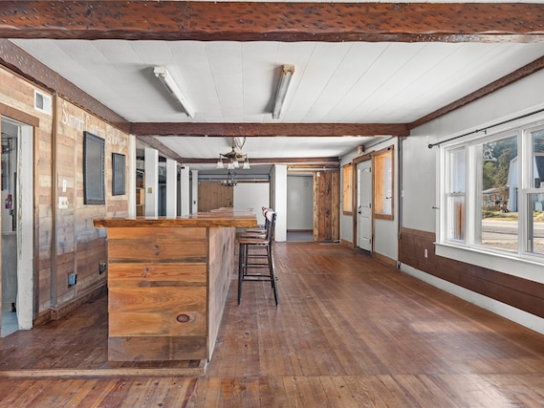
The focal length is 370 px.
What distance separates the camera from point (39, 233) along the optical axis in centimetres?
334

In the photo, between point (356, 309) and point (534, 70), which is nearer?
point (534, 70)

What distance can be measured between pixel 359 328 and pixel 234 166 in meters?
4.16

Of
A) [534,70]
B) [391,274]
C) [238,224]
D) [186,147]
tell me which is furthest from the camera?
[186,147]

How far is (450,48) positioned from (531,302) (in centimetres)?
228

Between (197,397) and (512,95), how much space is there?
12.1 feet

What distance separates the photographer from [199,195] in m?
13.3

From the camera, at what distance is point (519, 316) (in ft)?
11.2

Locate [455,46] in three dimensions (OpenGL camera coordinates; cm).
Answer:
(141, 121, -286)

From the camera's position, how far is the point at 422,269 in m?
5.30

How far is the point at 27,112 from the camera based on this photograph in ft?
10.4

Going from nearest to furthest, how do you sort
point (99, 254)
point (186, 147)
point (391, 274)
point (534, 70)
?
point (534, 70) → point (99, 254) → point (391, 274) → point (186, 147)

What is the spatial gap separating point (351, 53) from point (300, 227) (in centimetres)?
1045

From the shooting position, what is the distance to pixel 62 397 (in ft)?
7.17

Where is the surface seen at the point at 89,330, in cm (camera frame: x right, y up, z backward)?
(-159, -110, -328)

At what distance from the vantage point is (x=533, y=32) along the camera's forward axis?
224 cm

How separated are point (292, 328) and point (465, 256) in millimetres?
2271

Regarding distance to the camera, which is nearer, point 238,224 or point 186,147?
point 238,224

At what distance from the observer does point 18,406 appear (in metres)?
2.09

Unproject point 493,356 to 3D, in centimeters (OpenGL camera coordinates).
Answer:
(162, -112, -272)

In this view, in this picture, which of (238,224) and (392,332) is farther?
(392,332)

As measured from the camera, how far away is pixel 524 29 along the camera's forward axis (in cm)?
225

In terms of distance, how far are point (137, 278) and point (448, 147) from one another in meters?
3.98
